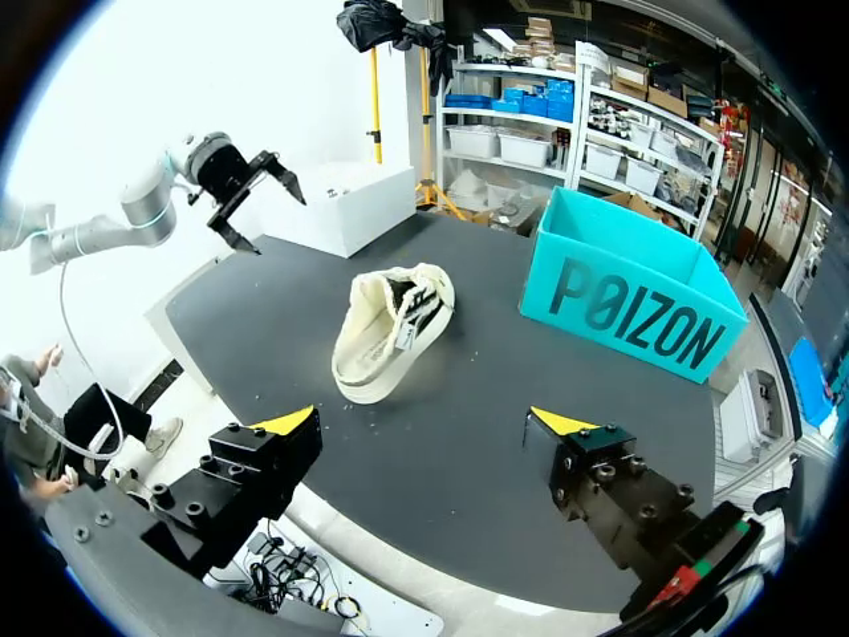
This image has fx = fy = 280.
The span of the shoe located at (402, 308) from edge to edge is 124 mm.
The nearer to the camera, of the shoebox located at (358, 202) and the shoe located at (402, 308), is the shoe.
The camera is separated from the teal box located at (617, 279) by 319 mm.
